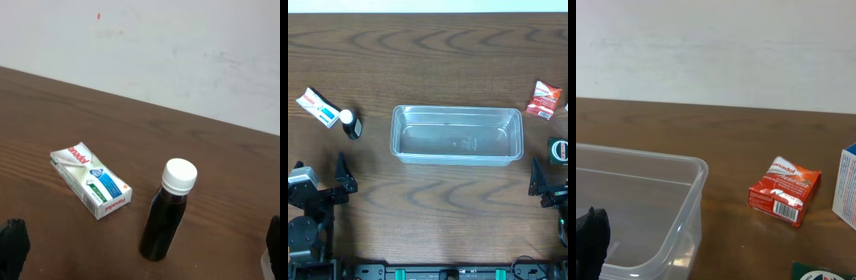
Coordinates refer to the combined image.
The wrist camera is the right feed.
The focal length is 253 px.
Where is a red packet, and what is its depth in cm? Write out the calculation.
Pixel: (785, 190)
Opposite edges: (761, 178), (810, 200)
Size in pixels = √((810 − 761)² + (200 − 178)²) = 54 px
Physical size ≈ 6.6 cm
Distance = focal length × physical size / size in pixels = 253 × 6.6 / 54 = 30.9 cm
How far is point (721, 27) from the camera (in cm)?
52.9
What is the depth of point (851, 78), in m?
0.549
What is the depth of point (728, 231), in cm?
30.1
